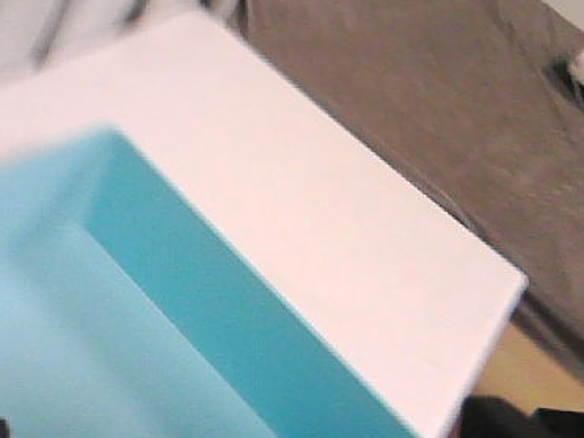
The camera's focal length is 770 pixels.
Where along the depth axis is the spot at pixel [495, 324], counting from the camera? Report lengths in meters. 0.722
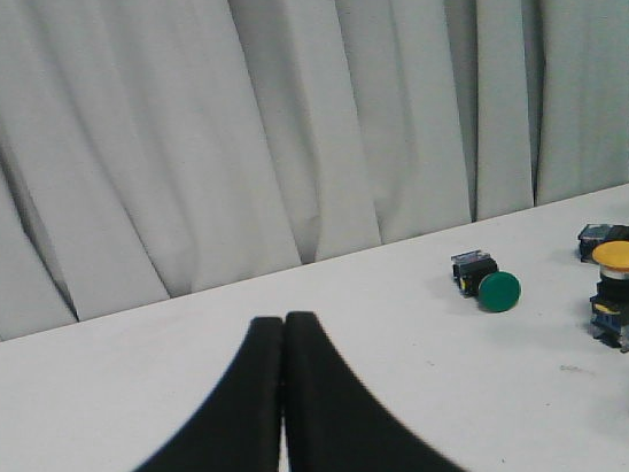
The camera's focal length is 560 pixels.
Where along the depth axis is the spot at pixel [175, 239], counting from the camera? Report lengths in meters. 0.658
